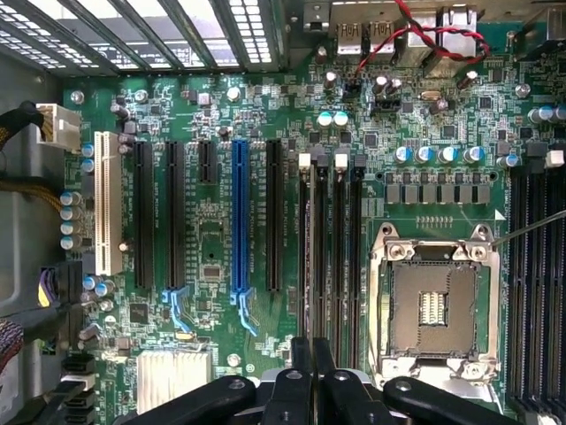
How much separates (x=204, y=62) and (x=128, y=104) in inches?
2.28

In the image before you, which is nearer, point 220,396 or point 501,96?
point 220,396

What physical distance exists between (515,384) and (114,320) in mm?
251

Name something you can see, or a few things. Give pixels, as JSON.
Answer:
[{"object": "red wire", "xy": [421, 34]}]

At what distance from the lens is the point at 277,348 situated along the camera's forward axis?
21.7 cm

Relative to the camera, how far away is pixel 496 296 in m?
0.207

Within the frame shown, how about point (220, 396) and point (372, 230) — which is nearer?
point (220, 396)

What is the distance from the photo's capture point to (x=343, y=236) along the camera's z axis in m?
0.211

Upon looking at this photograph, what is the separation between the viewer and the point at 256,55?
0.625 feet

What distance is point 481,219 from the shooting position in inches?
8.15

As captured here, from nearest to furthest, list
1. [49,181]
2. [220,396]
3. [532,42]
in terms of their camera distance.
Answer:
[220,396], [532,42], [49,181]

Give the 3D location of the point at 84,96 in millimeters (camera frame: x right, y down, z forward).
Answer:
(-126, -77, 220)

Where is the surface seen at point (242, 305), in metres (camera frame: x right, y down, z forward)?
(-0.023, 0.052, 0.204)

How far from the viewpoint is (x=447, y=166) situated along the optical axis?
20.7 cm

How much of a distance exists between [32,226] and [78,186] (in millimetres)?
35

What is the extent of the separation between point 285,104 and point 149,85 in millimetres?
86

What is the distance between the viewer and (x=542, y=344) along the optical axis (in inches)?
8.14

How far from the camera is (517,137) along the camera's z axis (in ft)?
0.670
